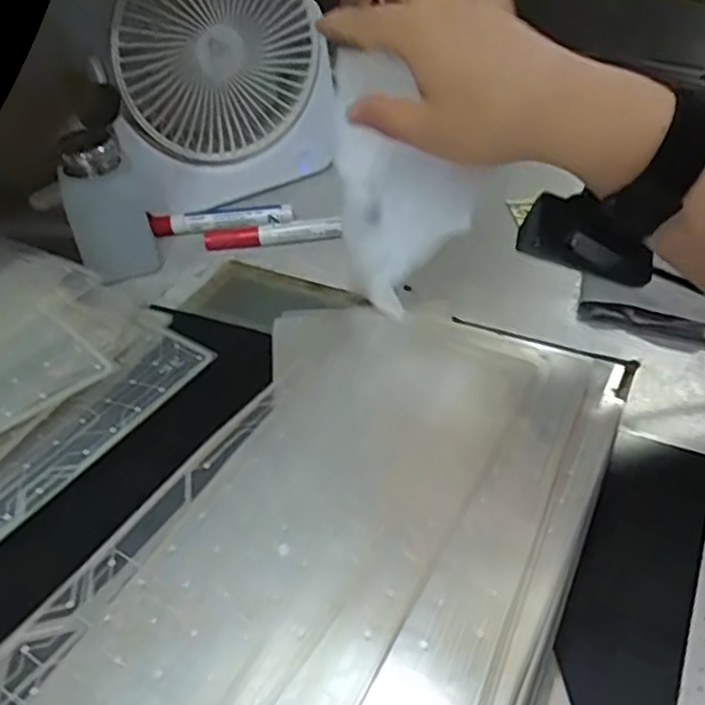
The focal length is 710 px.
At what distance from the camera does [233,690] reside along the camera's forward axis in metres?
0.26

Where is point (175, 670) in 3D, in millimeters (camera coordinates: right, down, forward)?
(-66, 119, 264)

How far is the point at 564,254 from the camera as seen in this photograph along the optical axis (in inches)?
14.90

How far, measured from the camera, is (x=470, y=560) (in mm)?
288

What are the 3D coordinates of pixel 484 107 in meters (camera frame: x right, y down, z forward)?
(0.062, -0.116, 0.335)

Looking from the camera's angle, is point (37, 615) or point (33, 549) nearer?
point (37, 615)

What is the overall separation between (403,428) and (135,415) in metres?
0.16

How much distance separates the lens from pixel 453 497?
0.31 metres

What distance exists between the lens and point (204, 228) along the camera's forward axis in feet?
1.89

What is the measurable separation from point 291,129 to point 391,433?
36.7 centimetres

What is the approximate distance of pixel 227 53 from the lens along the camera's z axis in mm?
550

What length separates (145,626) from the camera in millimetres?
281

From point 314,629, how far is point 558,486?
132mm

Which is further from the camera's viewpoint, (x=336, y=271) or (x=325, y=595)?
(x=336, y=271)

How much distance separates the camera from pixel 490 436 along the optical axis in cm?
33.7

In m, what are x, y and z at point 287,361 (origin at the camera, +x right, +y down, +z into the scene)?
(-0.038, 0.005, 0.417)

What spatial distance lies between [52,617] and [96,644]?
27 mm

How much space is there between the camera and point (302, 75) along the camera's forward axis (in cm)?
58.9

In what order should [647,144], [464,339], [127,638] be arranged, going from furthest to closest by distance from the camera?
[464,339] > [647,144] > [127,638]

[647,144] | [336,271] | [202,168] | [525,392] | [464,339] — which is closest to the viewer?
[647,144]

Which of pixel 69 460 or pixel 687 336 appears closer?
pixel 69 460

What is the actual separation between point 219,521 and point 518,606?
132 millimetres

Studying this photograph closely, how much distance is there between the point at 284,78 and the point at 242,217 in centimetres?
12.1
